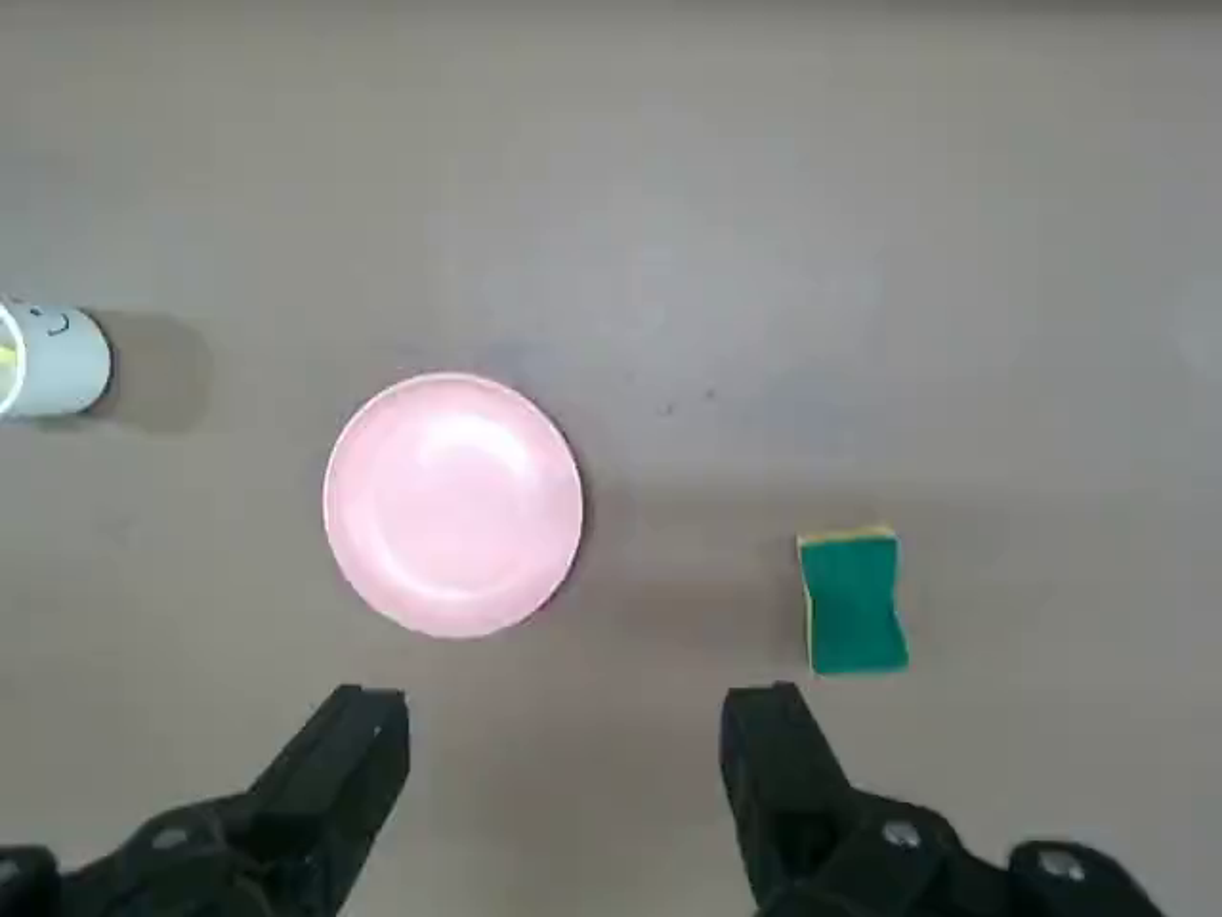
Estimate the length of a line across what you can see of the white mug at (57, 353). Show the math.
Physical span: about 8.4 cm
Edges: (57, 306), (57, 417)
Apparent span = 417 - 306 = 111 px
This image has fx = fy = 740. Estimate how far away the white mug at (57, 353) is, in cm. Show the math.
Depth = focal length * physical span / apparent span = 740 * 8.4 / 111 = 56.0 cm
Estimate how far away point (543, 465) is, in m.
0.558
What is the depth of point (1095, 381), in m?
0.520
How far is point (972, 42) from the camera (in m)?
0.502
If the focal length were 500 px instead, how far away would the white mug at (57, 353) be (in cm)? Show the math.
Depth = focal length * physical span / apparent span = 500 * 8.4 / 111 = 37.8 cm
